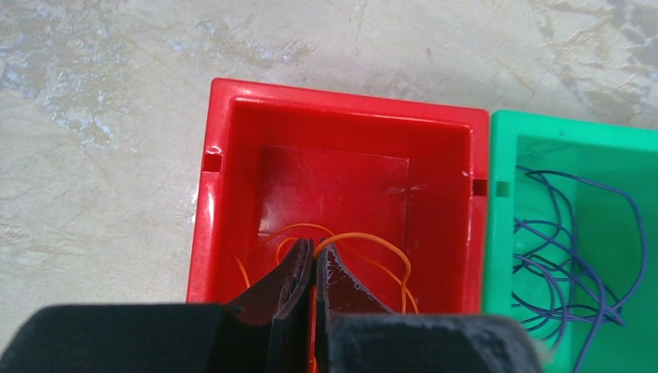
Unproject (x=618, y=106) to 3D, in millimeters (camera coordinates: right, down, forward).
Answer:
(208, -61, 242)

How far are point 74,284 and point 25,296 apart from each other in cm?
2.6

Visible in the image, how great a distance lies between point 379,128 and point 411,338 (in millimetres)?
127

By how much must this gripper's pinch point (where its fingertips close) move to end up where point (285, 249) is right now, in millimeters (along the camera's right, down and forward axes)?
(-23, 12, 59)

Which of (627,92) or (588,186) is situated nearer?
(588,186)

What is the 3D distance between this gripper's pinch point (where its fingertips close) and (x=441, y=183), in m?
0.070

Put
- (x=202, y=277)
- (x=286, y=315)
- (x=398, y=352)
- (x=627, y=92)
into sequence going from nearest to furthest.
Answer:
(x=398, y=352), (x=286, y=315), (x=202, y=277), (x=627, y=92)

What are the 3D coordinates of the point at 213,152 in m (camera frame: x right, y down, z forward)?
(-0.047, -0.014, 0.130)

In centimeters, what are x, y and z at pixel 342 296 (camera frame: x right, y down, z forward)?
(0.2, 2.6, 8.2)

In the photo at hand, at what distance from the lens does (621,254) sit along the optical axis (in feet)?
0.635

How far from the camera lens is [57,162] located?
0.646ft

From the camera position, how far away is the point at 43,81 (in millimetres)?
199

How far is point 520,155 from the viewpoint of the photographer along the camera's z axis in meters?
0.176

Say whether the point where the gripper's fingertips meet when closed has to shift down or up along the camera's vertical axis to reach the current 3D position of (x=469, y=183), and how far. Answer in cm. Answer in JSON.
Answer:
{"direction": "up", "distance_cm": 2.7}

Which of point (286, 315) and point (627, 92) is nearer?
point (286, 315)

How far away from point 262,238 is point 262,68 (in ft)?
0.354

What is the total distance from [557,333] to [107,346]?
0.267 m

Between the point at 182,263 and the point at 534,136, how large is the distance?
0.200 m

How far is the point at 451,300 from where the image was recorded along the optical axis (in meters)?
0.147

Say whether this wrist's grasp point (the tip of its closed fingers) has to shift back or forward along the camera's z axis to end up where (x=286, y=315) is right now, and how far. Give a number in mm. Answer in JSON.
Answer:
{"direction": "back", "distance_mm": 84}

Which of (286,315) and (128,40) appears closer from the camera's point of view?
(286,315)

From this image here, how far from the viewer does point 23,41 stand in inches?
7.84

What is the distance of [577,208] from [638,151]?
0.081 metres

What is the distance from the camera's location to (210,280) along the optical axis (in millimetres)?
129

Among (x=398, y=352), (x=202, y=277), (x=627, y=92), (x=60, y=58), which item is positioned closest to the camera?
(x=398, y=352)

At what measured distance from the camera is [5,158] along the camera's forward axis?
0.194 m

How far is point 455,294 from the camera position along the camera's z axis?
14.3 centimetres
